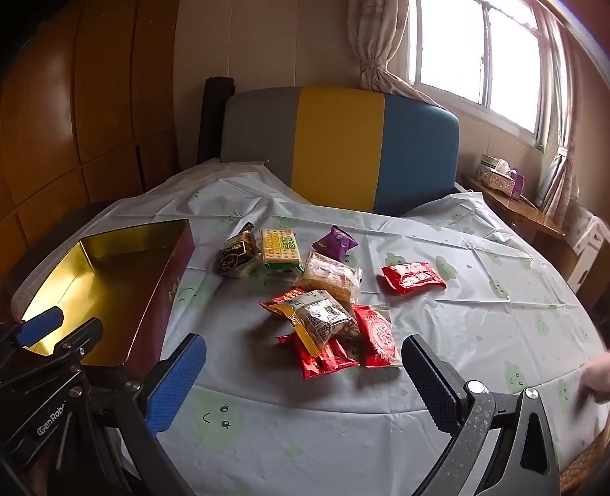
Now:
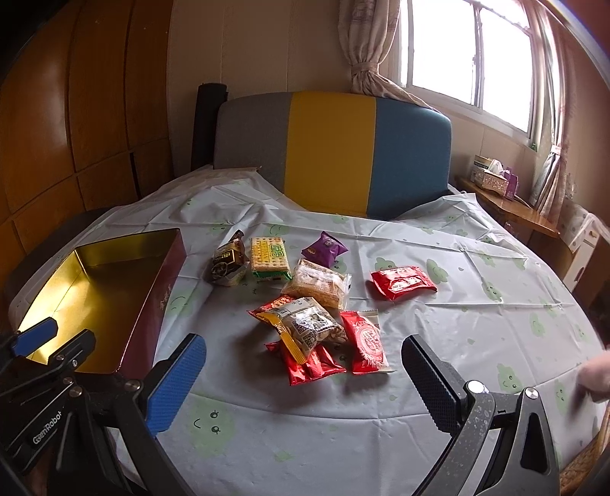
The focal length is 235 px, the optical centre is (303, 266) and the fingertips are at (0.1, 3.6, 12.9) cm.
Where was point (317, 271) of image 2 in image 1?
[329, 264]
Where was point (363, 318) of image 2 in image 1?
[374, 312]
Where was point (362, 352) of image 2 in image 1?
[375, 346]
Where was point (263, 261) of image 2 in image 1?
[274, 253]
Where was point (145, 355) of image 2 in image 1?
[152, 347]
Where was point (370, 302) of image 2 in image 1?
[381, 296]
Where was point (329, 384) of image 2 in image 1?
[341, 377]
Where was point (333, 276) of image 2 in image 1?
[345, 270]
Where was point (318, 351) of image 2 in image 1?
[331, 345]
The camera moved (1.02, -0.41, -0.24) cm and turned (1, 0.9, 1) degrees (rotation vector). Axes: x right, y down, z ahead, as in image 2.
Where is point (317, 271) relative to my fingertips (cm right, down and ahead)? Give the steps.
Match in image 1: (329, 264)
Lens distortion: small
Corrected for the turn = (329, 264) rotated by (-1, -0.9, -1) degrees = (325, 268)
Disparity in x = 325 - 317 = 8 px, too small to triangulate
Estimated depth: about 31.6 cm
Right of the camera = (x - centre x) * depth / focal length = (317 - 303) * 31.6 / 235 = 1.9 cm
Down from the camera = (y - centre y) * depth / focal length = (271 - 266) * 31.6 / 235 = 0.7 cm
Offset = (right, down, depth) - fingertips = (1.9, 0.7, 31.6) - (0.1, 3.6, 12.9) = (1.8, -2.9, 18.7) cm
Would the fingertips close on that exact spot? no
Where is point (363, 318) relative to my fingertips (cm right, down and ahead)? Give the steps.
Match in image 1: (374, 312)
Lens distortion: small
Corrected for the turn = (374, 312) rotated by (-1, -0.9, -1) degrees = (371, 315)
Disparity in x = 371 - 363 = 8 px, too small to triangulate
Estimated depth: about 26.8 cm
Right of the camera: about 7.1 cm
Down from the camera: about 6.1 cm
Offset = (right, down, depth) - fingertips = (7.1, 6.1, 26.8) - (0.1, 3.6, 12.9) = (7.0, 2.5, 13.9) cm
Would the fingertips close on that exact spot? no
